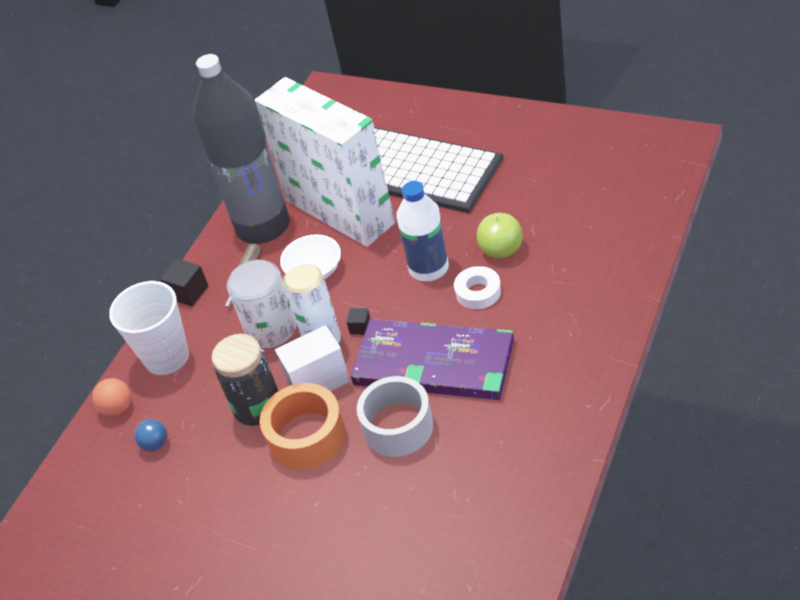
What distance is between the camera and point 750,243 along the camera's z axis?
2813mm

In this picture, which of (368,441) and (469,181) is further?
(469,181)

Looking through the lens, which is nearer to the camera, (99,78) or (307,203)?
(307,203)

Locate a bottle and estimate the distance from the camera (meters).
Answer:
(421, 233), 1.611 meters

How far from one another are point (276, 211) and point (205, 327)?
0.211m

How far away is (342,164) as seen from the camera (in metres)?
1.635

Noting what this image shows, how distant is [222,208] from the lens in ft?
6.095

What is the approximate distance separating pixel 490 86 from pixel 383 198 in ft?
4.654

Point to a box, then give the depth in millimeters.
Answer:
(435, 357), 1559 millimeters

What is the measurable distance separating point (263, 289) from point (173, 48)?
2391 mm

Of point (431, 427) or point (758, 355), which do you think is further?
point (758, 355)

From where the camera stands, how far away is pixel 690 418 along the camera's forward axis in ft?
8.221

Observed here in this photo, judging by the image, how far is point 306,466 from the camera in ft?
4.888

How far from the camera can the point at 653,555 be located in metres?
2.305

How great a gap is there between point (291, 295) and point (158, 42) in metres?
2.489

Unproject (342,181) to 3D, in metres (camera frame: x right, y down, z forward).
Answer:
(-0.082, -0.169, 1.668)

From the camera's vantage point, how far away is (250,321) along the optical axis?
62.95 inches

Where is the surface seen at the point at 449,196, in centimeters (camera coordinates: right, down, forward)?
(7.5, -15.7, 176.9)

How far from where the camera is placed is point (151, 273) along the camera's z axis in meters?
3.069
